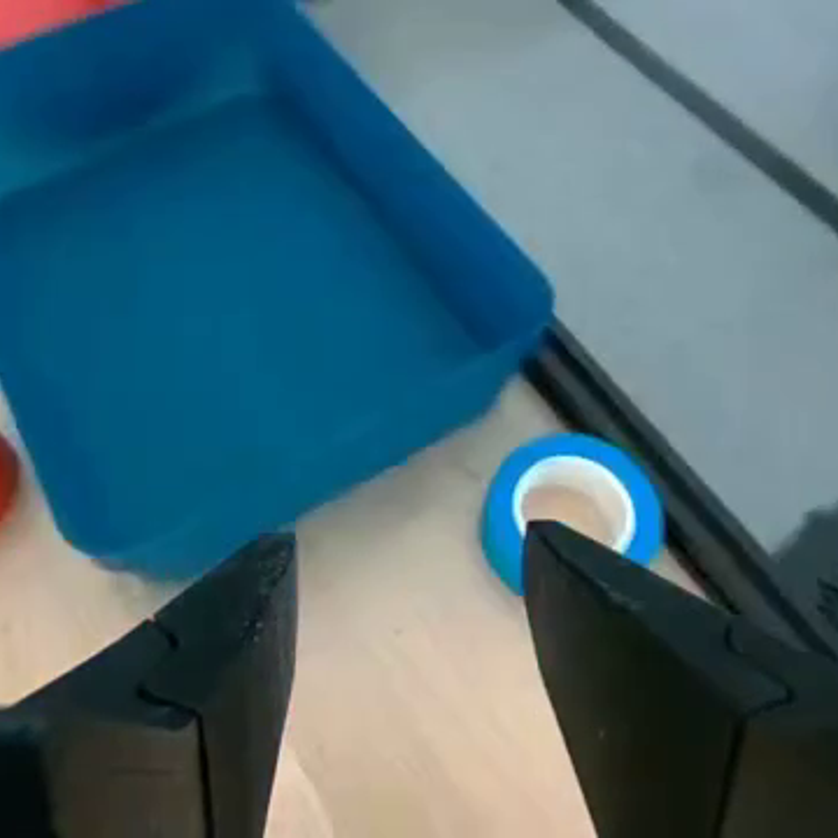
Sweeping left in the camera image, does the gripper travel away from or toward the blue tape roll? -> Away from.
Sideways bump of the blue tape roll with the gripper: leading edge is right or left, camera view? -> Right.
